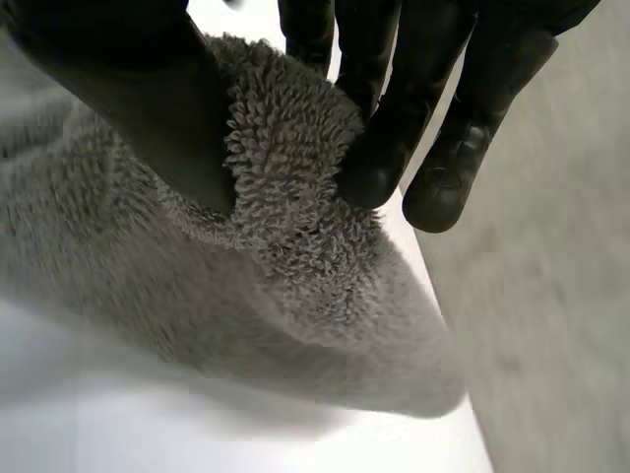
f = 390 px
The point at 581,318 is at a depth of 51.1 centimetres.
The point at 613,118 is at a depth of 53.0 centimetres.
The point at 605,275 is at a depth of 50.3 centimetres.
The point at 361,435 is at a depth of 34.4 centimetres.
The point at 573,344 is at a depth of 51.1 centimetres.
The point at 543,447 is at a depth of 51.0 centimetres.
